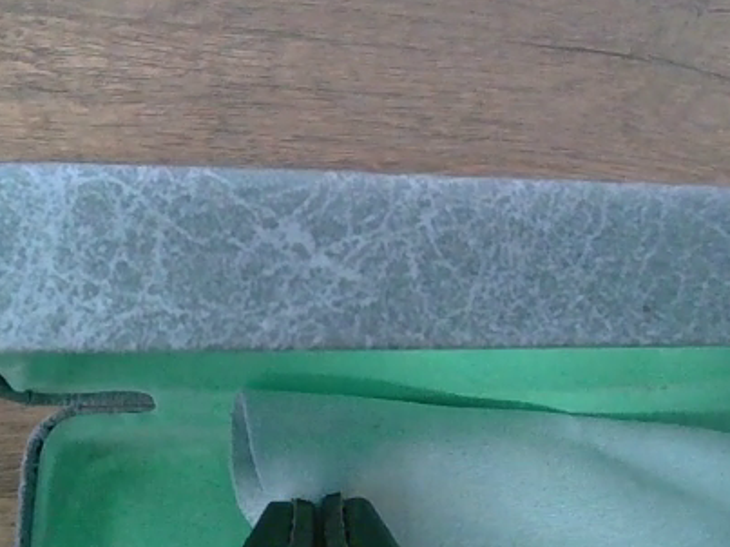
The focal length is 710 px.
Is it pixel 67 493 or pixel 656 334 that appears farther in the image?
pixel 67 493

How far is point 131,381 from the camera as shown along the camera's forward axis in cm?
11.0

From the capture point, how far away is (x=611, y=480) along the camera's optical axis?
0.437 feet

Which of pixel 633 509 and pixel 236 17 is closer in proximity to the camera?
pixel 633 509

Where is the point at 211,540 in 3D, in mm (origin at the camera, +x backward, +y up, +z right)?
(-126, -48, -28)

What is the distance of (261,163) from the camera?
156mm

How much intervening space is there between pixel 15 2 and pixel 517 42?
0.397ft

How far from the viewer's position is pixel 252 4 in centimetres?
17.0

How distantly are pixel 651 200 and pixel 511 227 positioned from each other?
0.050 ft

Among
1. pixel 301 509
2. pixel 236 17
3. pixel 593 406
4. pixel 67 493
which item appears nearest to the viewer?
pixel 301 509

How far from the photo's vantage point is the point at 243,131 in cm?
15.8

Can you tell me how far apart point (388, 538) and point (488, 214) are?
0.038m

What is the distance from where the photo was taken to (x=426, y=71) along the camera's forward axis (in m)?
0.174

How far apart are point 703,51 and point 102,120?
0.513 feet

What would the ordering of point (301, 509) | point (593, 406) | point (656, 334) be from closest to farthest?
point (656, 334) → point (301, 509) → point (593, 406)

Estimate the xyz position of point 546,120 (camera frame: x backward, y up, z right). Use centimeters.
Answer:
(-17.7, 3.7, 4.4)

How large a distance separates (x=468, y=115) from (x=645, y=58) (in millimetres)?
55

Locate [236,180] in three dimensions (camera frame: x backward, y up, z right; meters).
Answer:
(-0.061, 0.008, -0.011)

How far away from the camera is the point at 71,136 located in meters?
0.148

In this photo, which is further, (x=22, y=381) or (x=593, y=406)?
(x=593, y=406)

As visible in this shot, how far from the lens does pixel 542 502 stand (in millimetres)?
129

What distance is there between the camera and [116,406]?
11.6 centimetres

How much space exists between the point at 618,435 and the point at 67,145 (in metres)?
0.126
